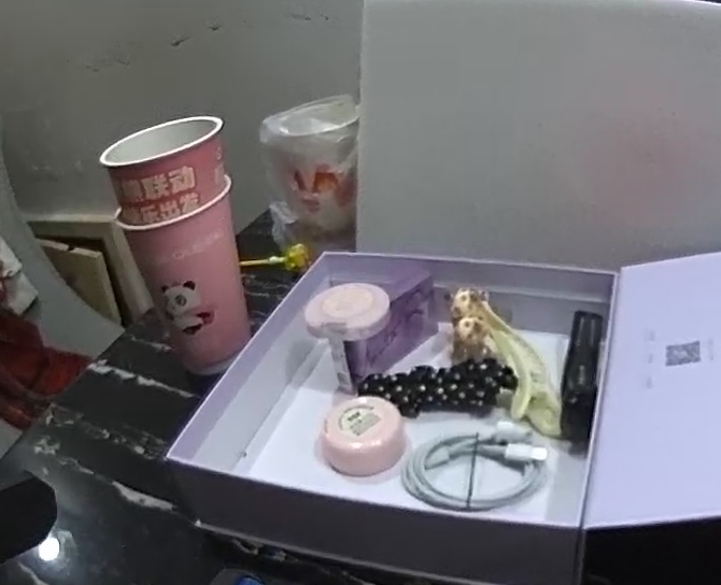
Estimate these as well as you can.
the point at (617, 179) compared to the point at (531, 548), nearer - The point at (531, 548)
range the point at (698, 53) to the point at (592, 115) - 8.3 cm
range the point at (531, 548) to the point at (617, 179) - 25.5 cm
